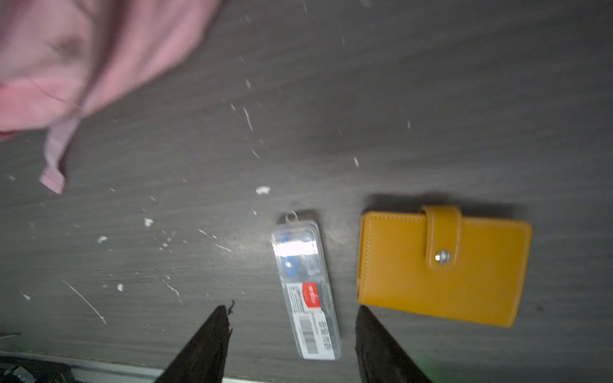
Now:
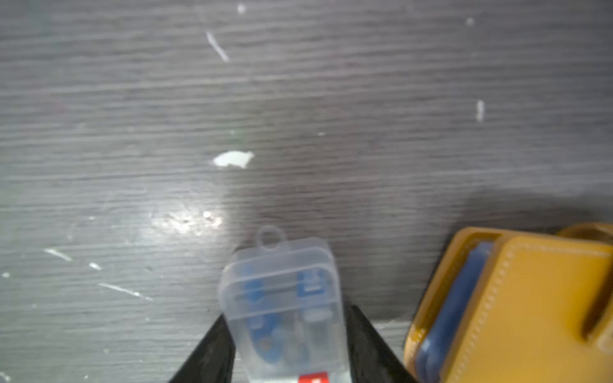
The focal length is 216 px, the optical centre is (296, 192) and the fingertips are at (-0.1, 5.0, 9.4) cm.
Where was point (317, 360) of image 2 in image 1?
[311, 276]
